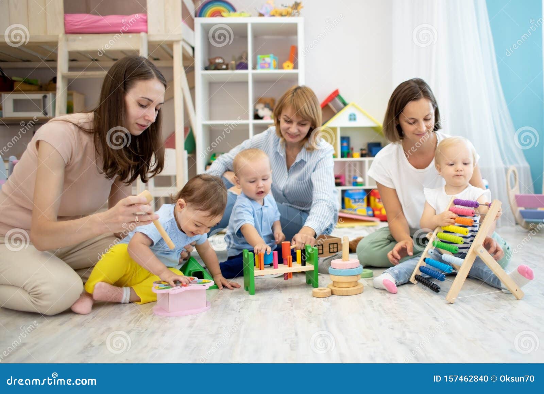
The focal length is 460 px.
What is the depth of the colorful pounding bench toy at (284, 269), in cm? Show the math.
Edges: (243, 273), (317, 268)
Physical size ~ 24.5 cm
Size in pixels = sqrt((317 - 243)**2 + (273 - 268)**2) = 74 px
Depth = focal length * physical size / size in pixels = 460 * 24.5 / 74 = 152.3 cm
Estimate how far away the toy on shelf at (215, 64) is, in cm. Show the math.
Edges: (205, 66), (228, 66)
Physical size ~ 17.2 cm
Size in pixels = 228 - 205 = 23 px
Depth = focal length * physical size / size in pixels = 460 * 17.2 / 23 = 344.0 cm
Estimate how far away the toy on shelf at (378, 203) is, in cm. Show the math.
Edges: (372, 189), (383, 221)
Physical size ~ 25.7 cm
Size in pixels = sqrt((383 - 372)**2 + (221 - 189)**2) = 34 px
Depth = focal length * physical size / size in pixels = 460 * 25.7 / 34 = 347.7 cm
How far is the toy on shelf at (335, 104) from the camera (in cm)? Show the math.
Edges: (322, 123), (347, 102)
Physical size ~ 25.5 cm
Size in pixels = sqrt((347 - 322)**2 + (123 - 102)**2) = 33 px
Depth = focal length * physical size / size in pixels = 460 * 25.5 / 33 = 355.5 cm
